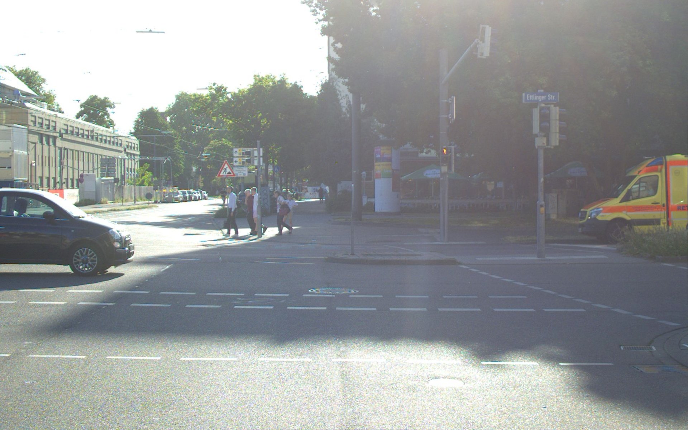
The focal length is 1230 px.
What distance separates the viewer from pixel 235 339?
42.3 ft

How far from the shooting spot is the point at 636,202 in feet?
123

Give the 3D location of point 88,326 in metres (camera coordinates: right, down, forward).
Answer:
(-2.89, 1.31, 14.03)

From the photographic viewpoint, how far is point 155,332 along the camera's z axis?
1358 centimetres

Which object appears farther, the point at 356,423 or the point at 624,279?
the point at 624,279

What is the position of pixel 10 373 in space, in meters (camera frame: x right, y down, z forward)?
(-2.79, 1.36, 10.35)

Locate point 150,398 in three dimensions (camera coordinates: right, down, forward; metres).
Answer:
(-1.45, 1.42, 9.32)

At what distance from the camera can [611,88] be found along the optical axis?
140 feet

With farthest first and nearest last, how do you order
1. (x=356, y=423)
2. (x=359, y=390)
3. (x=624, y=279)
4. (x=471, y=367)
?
(x=624, y=279) > (x=471, y=367) > (x=359, y=390) > (x=356, y=423)

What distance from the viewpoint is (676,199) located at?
37.4m

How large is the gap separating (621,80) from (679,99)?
2190 millimetres

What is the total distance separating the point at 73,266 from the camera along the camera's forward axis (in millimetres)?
21184

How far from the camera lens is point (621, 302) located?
17534 millimetres

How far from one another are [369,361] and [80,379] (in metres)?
2.83

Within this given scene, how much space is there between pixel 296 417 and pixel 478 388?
6.42ft

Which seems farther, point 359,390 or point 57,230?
point 57,230

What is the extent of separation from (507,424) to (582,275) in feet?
45.2

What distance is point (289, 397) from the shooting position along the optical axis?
31.0 ft

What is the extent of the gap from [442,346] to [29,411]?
16.8 ft

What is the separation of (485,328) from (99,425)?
277 inches

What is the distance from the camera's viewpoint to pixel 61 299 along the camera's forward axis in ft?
56.0

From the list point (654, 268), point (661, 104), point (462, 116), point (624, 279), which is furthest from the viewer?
point (661, 104)

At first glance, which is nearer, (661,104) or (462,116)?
(462,116)
